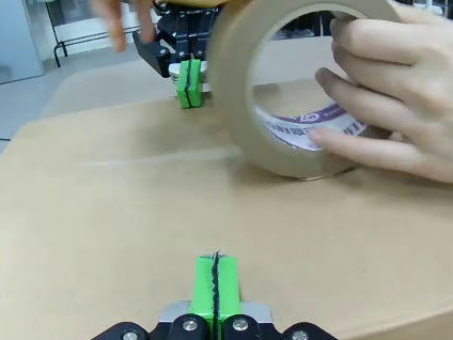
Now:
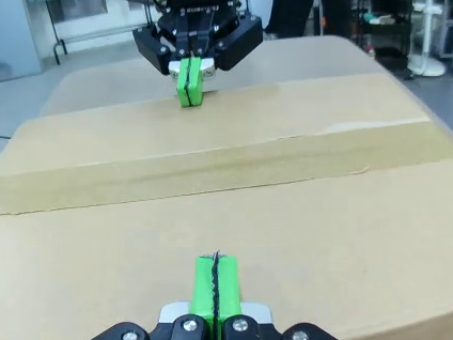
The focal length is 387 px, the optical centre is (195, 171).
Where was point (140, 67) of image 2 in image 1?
[140, 69]
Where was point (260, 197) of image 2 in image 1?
[259, 197]
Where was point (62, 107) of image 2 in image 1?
[62, 109]
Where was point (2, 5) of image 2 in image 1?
[2, 8]
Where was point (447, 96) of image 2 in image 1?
hidden
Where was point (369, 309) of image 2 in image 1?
[369, 308]
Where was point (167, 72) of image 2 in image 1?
[167, 74]
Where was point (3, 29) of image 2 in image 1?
[4, 31]
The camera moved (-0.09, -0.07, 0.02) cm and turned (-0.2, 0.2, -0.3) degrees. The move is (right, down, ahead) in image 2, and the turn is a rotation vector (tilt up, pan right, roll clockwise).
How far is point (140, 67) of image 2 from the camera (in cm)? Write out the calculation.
Same point in image 1: (140, 69)
Lens distortion: small
Corrected for the turn = (140, 69) rotated by (0.2, -0.2, 0.3) degrees = (139, 67)
Disparity in x = 139 − 140 = -1 px, too small to triangulate
Estimated depth ≈ 71.0 cm
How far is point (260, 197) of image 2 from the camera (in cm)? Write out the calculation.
Same point in image 1: (259, 197)
Lens distortion: small
Corrected for the turn = (259, 197) rotated by (0.2, -0.2, 0.3) degrees = (257, 196)
Disparity in x = 257 − 260 = -3 px, too small to triangulate
Estimated depth ≈ 21.2 cm
